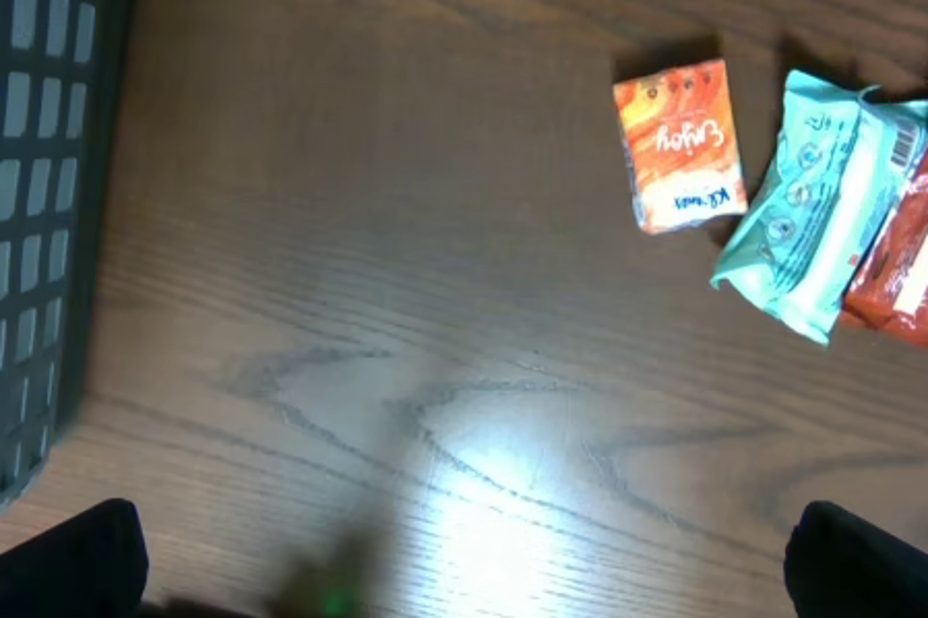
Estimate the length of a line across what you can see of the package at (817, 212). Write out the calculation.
Actual size ≈ 11.6 cm
Edges: (777, 318), (863, 92)
Size in the image = √((863 − 777)² + (318 − 92)²) = 242 px
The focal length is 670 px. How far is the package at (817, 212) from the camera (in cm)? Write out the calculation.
Depth = focal length × actual size ÷ size in the image = 670 × 11.6 ÷ 242 = 32.1 cm
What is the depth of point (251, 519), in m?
0.413
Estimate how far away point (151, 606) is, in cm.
43.1
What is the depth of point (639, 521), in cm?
39.0
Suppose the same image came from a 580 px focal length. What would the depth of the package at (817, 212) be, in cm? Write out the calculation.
Depth = focal length × actual size ÷ size in the image = 580 × 11.6 ÷ 242 = 27.8 cm
